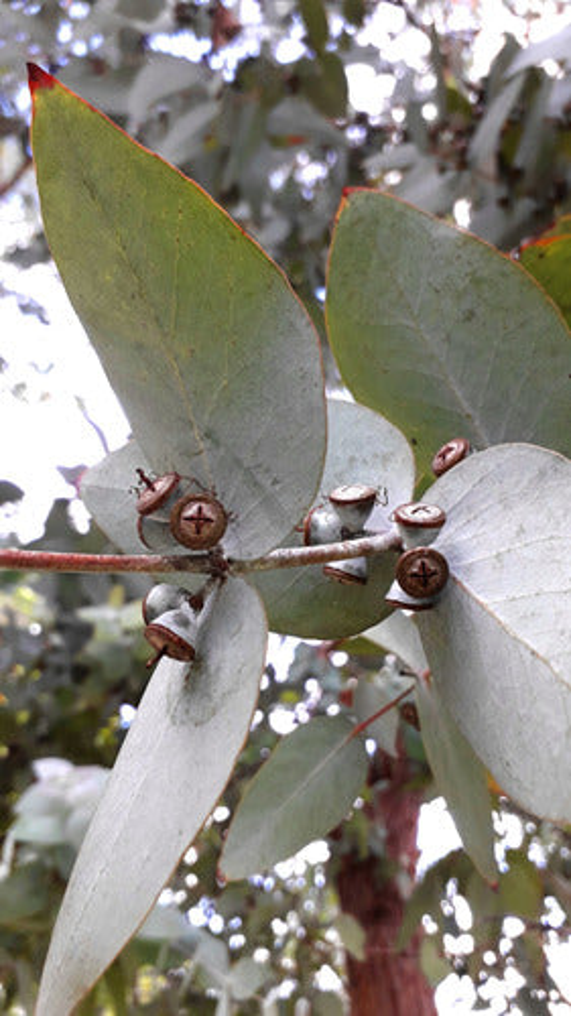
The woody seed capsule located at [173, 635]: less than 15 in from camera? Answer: Yes
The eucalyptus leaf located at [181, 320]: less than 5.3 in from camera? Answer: No
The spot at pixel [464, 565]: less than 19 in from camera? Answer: Yes
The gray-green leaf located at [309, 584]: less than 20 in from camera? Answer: Yes
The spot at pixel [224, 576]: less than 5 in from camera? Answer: No
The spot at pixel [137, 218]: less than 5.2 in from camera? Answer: No
